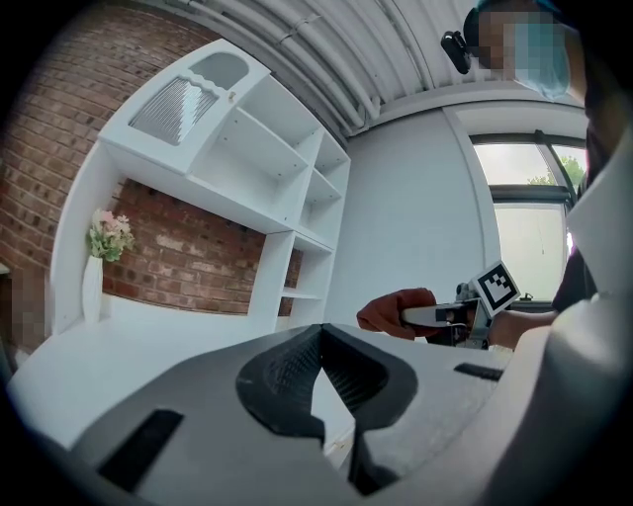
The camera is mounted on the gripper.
the point at <347, 207> camera distance ... 4.2 ft
the point at <362, 181> range from camera ... 4.1 ft
the point at <266, 296>–the point at <356, 183> distance ... 4.0 ft
camera depth of the point at <424, 187> ... 3.0 ft
